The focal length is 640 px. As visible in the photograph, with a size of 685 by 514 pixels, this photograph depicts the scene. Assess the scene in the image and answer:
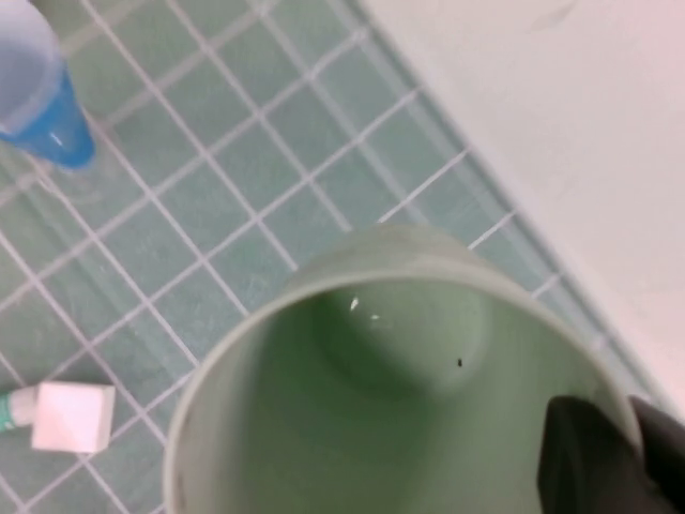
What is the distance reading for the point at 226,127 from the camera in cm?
40.8

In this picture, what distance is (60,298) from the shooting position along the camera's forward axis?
38.3cm

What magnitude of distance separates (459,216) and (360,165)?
7.4cm

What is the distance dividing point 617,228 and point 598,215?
1.3 cm

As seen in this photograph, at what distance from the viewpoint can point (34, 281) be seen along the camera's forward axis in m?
0.382

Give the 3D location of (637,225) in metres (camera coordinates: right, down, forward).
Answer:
(0.169, -0.023, 0.364)

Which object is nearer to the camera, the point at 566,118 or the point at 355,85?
the point at 566,118

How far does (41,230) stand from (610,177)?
0.326 meters

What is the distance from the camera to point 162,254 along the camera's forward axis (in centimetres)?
39.4

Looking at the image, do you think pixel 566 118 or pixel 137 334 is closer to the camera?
pixel 566 118

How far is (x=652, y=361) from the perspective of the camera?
434 millimetres

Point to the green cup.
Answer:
(375, 406)

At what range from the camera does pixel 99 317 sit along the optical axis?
38.5 cm

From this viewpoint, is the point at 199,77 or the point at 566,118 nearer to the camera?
the point at 566,118

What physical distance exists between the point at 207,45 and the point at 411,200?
0.536ft

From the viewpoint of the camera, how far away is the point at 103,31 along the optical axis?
0.408 meters

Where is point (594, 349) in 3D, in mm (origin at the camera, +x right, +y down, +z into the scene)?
(171, 55, 430)

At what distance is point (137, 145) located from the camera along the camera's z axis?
39.9 cm
